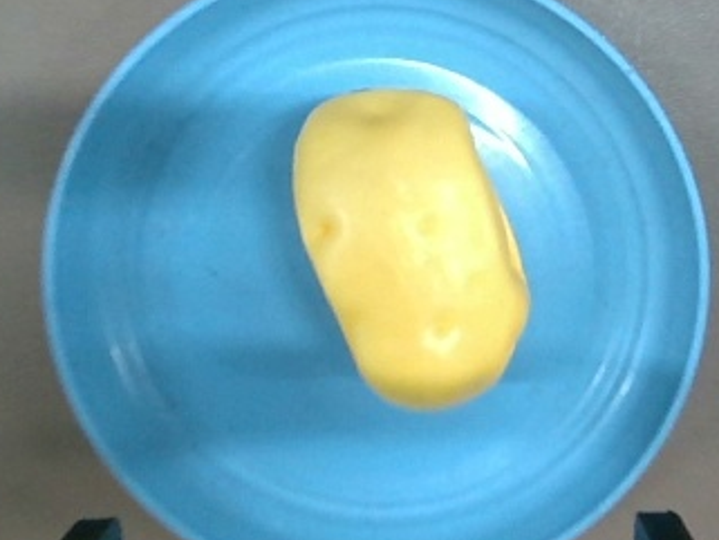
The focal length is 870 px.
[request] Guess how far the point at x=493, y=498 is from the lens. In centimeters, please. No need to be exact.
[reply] Roughly 27 cm from the viewpoint.
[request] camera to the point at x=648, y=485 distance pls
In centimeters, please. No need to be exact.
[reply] Approximately 28 cm.
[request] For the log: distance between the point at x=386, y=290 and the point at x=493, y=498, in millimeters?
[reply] Roughly 89 mm.
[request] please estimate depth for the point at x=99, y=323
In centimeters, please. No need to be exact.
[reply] Estimated at 27 cm.
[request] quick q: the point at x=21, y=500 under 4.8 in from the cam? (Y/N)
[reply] N.
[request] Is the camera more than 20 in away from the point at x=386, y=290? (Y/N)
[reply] N.
